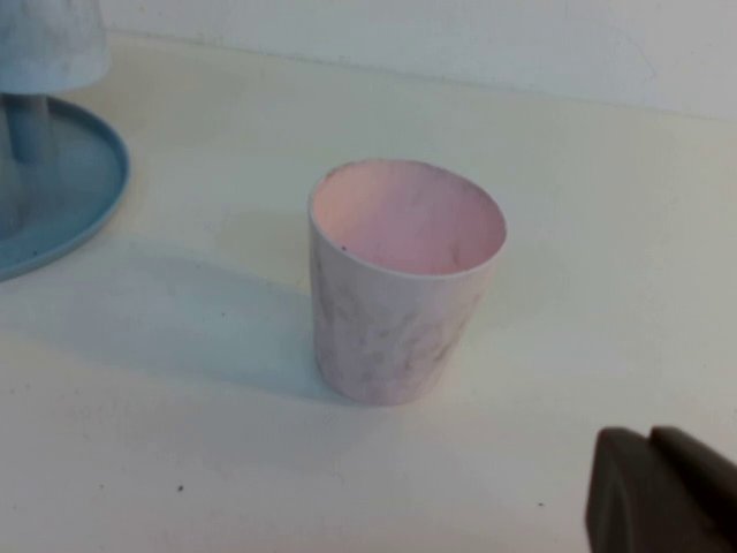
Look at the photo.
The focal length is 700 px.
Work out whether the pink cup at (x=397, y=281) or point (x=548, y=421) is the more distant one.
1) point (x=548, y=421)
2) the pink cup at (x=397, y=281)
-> 1
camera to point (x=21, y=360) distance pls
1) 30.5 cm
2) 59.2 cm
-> 1
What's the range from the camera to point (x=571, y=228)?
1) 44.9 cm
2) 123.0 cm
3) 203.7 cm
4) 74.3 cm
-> 1
